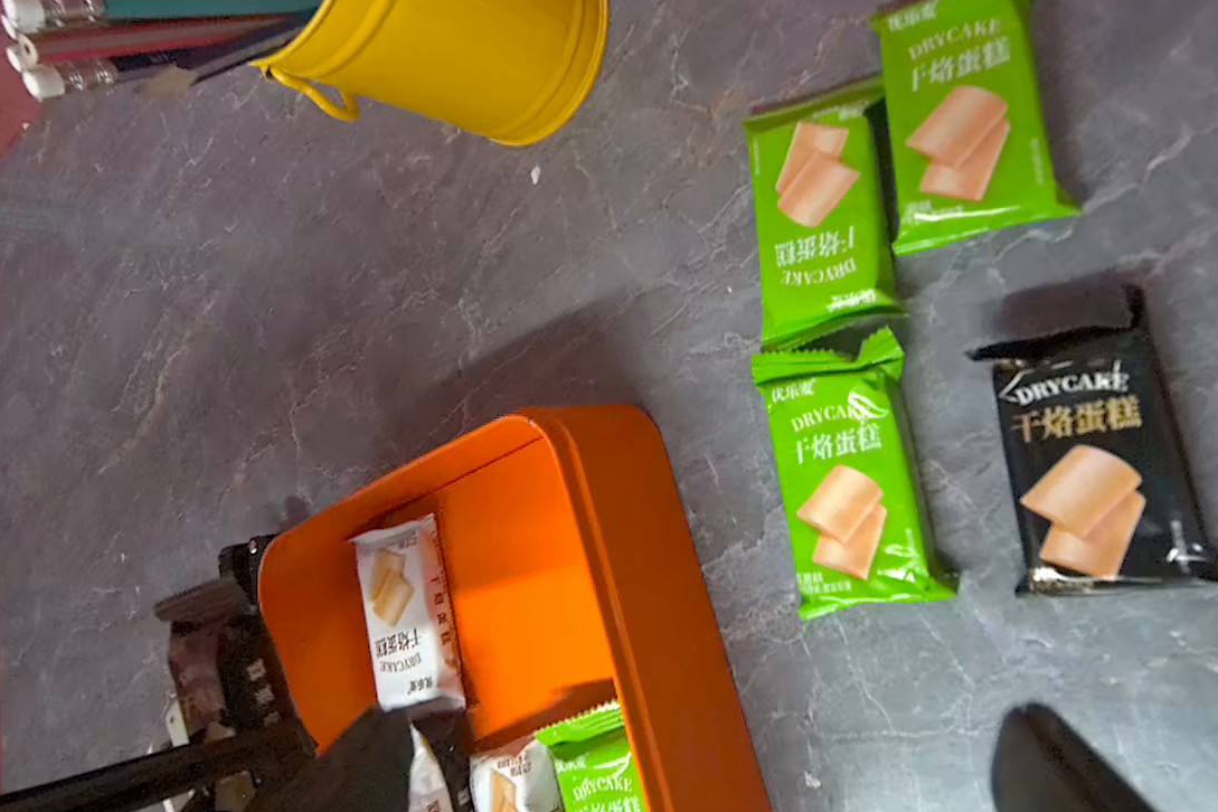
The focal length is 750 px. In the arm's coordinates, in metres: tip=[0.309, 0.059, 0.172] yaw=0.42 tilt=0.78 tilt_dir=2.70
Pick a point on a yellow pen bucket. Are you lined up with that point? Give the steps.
Yellow pen bucket: at (455, 27)
Where the gripper would land if lowered vertically: (982, 552)
Error right in the image ≈ -0.154 m
Error up in the image ≈ 0.164 m
Image right, in the arm's axes = (cos(yaw), sin(yaw)) = (cos(0.42), sin(0.42)) = (0.913, 0.408)
Image up, in the arm's axes = (-sin(yaw), cos(yaw)) = (-0.408, 0.913)
Move = error right × image right + error up × image up = -0.154 × (0.913, 0.408) + 0.164 × (-0.408, 0.913) = (-0.208, 0.087) m
New position = tip + move = (0.309, 0.059) + (-0.208, 0.087) = (0.101, 0.146) m
Length of the move = √((-0.208)² + 0.087²) = 0.225 m
Lined up (within 0.02 m)? 0.225 ≥ 0.02, so no
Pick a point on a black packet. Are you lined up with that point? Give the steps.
Black packet: at (1082, 390)
Where the gripper would land if lowered vertically: (982, 552)
Error right in the image ≈ 0.032 m
Error up in the image ≈ 0.046 m
Image right, in the arm's axes = (cos(yaw), sin(yaw)) = (cos(0.42), sin(0.42)) = (0.913, 0.408)
Image up, in the arm's axes = (-sin(yaw), cos(yaw)) = (-0.408, 0.913)
Move = error right × image right + error up × image up = 0.032 × (0.913, 0.408) + 0.046 × (-0.408, 0.913) = (0.010, 0.055) m
New position = tip + move = (0.309, 0.059) + (0.010, 0.055) = (0.319, 0.114) m
Length of the move = √(0.010² + 0.055²) = 0.056 m
Lined up (within 0.02 m)? 0.056 ≥ 0.02, so no
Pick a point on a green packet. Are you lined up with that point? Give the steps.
Green packet: at (963, 93)
Where the gripper would land if lowered vertically: (982, 552)
Error right in the image ≈ 0.003 m
Error up in the image ≈ 0.129 m
Image right, in the arm's axes = (cos(yaw), sin(yaw)) = (cos(0.42), sin(0.42)) = (0.913, 0.408)
Image up, in the arm's axes = (-sin(yaw), cos(yaw)) = (-0.408, 0.913)
Move = error right × image right + error up × image up = 0.003 × (0.913, 0.408) + 0.129 × (-0.408, 0.913) = (-0.050, 0.119) m
New position = tip + move = (0.309, 0.059) + (-0.050, 0.119) = (0.259, 0.178) m
Length of the move = √((-0.050)² + 0.119²) = 0.129 m
Lined up (within 0.02 m)? 0.129 ≥ 0.02, so no
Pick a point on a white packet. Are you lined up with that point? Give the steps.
White packet: at (396, 554)
Where the gripper would land if lowered vertically: (982, 552)
Error right in the image ≈ -0.253 m
Error up in the image ≈ -0.022 m
Image right, in the arm's axes = (cos(yaw), sin(yaw)) = (cos(0.42), sin(0.42)) = (0.913, 0.408)
Image up, in the arm's axes = (-sin(yaw), cos(yaw)) = (-0.408, 0.913)
Move = error right × image right + error up × image up = -0.253 × (0.913, 0.408) + (-0.022) × (-0.408, 0.913) = (-0.222, -0.123) m
New position = tip + move = (0.309, 0.059) + (-0.222, -0.123) = (0.087, -0.064) m
Length of the move = √((-0.222)² + (-0.123)²) = 0.254 m
Lined up (within 0.02 m)? 0.254 ≥ 0.02, so no
